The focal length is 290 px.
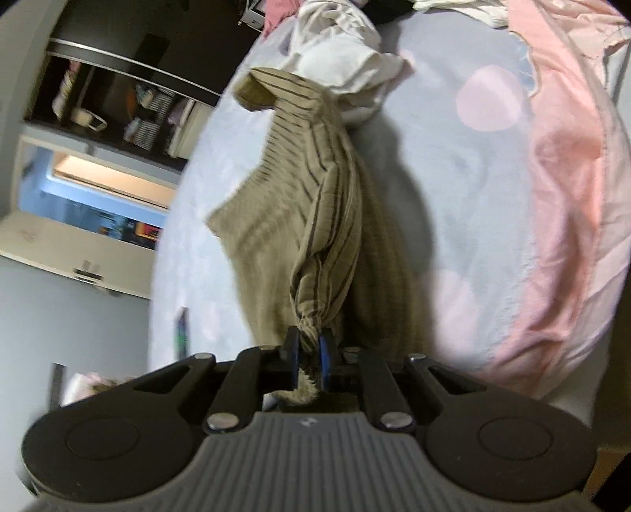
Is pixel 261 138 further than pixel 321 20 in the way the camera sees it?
Yes

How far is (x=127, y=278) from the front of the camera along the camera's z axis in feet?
7.333

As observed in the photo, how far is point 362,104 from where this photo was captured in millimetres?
309

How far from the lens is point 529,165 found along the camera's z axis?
16.1 centimetres

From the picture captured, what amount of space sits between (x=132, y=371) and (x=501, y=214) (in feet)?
7.113

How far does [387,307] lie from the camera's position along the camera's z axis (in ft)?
0.629

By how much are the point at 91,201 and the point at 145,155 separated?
1.681m

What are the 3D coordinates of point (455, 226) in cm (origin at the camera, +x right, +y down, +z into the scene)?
(11.0, -3.0, 20.8)

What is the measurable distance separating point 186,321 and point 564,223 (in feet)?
2.444

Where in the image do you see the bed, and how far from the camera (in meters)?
[465,166], 0.207 meters

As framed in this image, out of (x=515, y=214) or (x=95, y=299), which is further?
(x=95, y=299)

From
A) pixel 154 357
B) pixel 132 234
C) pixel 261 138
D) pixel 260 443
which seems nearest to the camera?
pixel 260 443

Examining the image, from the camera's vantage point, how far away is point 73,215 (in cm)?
317.0

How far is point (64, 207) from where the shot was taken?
3061mm

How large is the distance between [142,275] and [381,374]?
2.798 m

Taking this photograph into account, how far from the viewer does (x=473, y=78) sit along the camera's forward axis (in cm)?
20.8

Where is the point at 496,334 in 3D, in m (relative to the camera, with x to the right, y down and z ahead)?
(0.123, 0.046, 0.166)

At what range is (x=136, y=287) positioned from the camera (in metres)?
2.214
